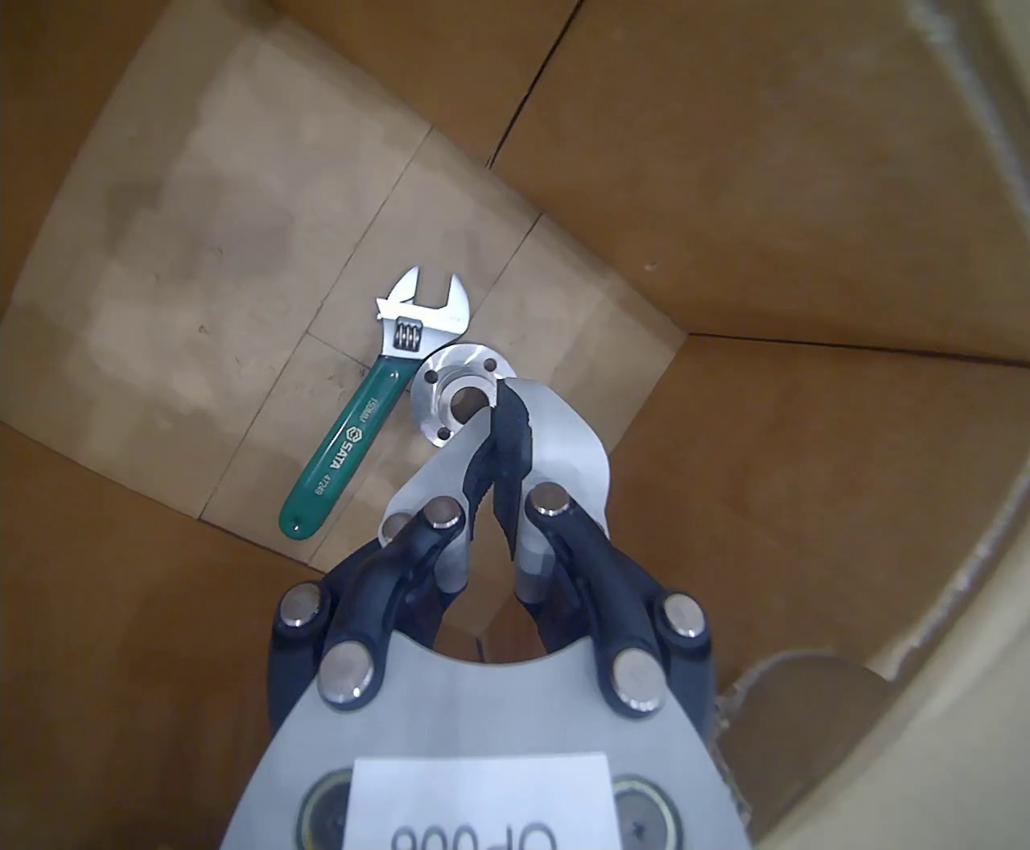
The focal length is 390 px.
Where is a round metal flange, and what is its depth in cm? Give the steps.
Position in the image: (455, 381)
Endpoints: (414, 417), (498, 353)
Apparent size = √((498 - 414)² + (417 - 353)²) = 106 px
True size ≈ 5.2 cm
Depth = focal length × true size / apparent size = 390 × 5.2 / 106 = 19.1 cm
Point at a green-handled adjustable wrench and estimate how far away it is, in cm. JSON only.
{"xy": [413, 332], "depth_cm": 17.9}
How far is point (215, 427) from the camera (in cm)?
17.7
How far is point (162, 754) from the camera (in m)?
0.103
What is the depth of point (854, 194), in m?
0.081
